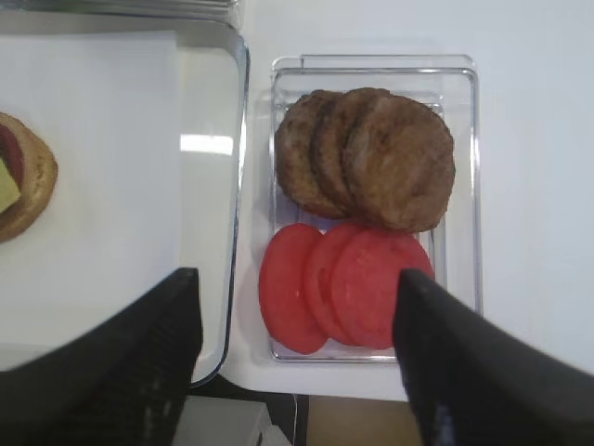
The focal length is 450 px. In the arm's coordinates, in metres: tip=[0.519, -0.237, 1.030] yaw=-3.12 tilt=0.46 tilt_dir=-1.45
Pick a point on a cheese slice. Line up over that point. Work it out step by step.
Cheese slice: at (9, 190)
Going straight down, the gripper lands at: (309, 267)
Error right in the picture ≈ -0.192 m
Error up in the picture ≈ 0.050 m
Picture right, in the arm's axes = (cos(yaw), sin(yaw)) = (cos(-3.12), sin(-3.12)) = (-1.000, -0.022)
Picture up, in the arm's axes = (-sin(yaw), cos(yaw)) = (0.022, -1.000)
Move = error right × picture right + error up × picture up = -0.192 × (-1.000, -0.022) + 0.050 × (0.022, -1.000) = (0.193, -0.046) m
Target = tip + move = (0.519, -0.237) + (0.193, -0.046) = (0.712, -0.283) m
Distance to move = √(0.193² + (-0.046)²) = 0.198 m
Lined up before moving (within 0.02 m)? 0.198 ≥ 0.02, so no
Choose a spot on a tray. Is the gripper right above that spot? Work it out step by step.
Tray: at (442, 83)
Going straight down, the gripper lands at: (309, 267)
Error right in the picture ≈ 0.097 m
Error up in the picture ≈ 0.133 m
Picture right, in the arm's axes = (cos(yaw), sin(yaw)) = (cos(-3.12), sin(-3.12)) = (-1.000, -0.022)
Picture up, in the arm's axes = (-sin(yaw), cos(yaw)) = (0.022, -1.000)
Move = error right × picture right + error up × picture up = 0.097 × (-1.000, -0.022) + 0.133 × (0.022, -1.000) = (-0.094, -0.135) m
Target = tip + move = (0.519, -0.237) + (-0.094, -0.135) = (0.425, -0.372) m
Distance to move = √((-0.094)² + (-0.135)²) = 0.165 m
Lined up (within 0.02 m)? 0.165 ≥ 0.02, so no
